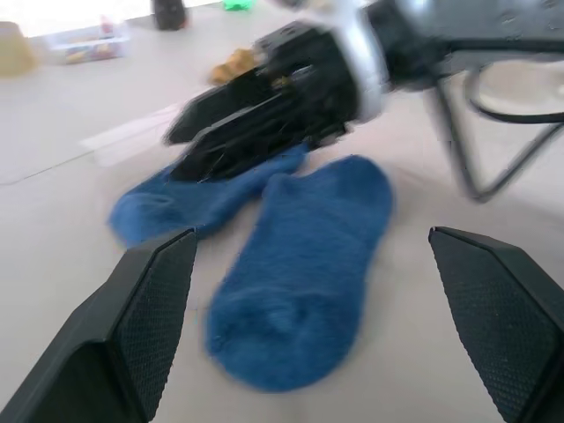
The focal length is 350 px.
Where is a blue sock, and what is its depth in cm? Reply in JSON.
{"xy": [285, 313], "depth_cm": 16.5}
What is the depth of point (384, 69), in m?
0.184
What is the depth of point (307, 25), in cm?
17.6
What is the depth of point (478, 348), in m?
0.079
